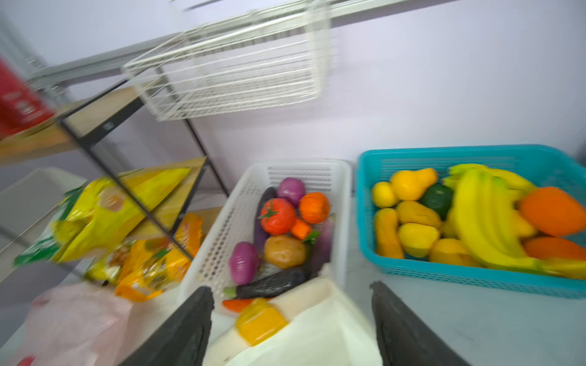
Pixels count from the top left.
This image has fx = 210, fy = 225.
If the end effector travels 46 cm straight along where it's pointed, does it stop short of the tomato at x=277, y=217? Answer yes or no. No
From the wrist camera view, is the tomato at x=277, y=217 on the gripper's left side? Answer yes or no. Yes
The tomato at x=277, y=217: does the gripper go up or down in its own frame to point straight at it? Down
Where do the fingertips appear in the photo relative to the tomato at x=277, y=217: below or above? Below
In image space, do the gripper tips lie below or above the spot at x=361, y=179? Below
